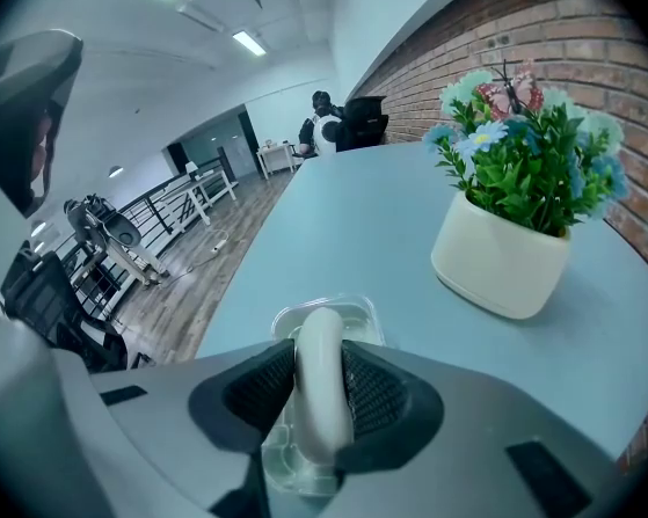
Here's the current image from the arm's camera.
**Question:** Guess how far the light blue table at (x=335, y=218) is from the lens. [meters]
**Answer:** 0.307 meters.

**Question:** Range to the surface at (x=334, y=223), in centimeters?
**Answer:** 29.4 centimeters.

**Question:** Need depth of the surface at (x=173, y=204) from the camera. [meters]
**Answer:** 2.827 meters.

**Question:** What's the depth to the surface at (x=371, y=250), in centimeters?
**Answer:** 22.1 centimeters.

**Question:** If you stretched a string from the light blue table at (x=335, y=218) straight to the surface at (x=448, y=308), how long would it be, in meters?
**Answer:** 0.226 meters.

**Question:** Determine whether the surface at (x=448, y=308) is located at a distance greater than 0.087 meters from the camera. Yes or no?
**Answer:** Yes.

